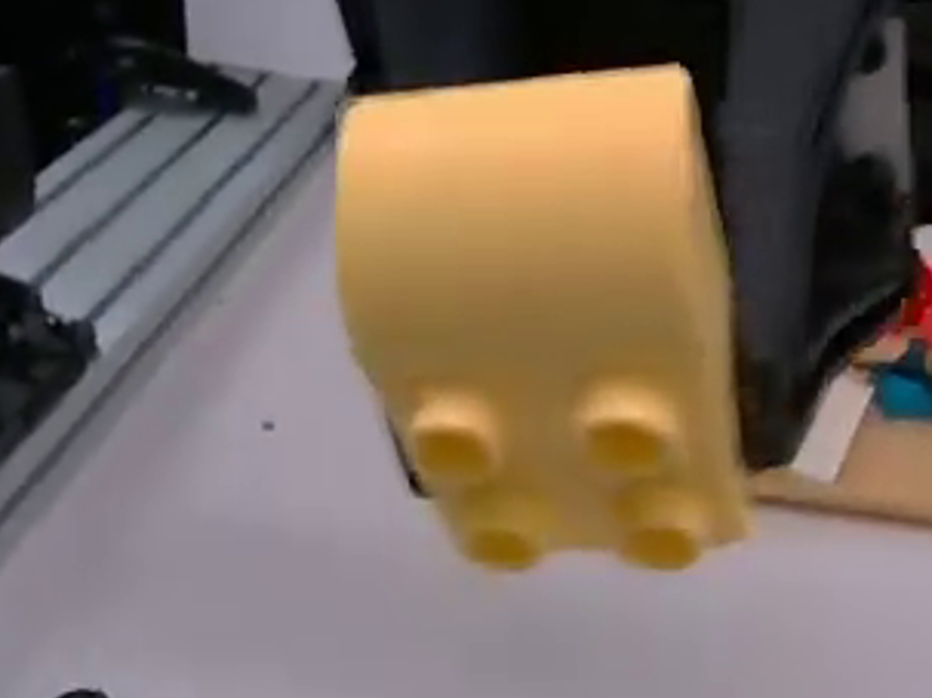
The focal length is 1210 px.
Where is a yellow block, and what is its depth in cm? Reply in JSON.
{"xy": [530, 250], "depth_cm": 10.3}
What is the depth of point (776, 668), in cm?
48.2
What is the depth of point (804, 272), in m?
0.128
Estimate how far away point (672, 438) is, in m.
0.106
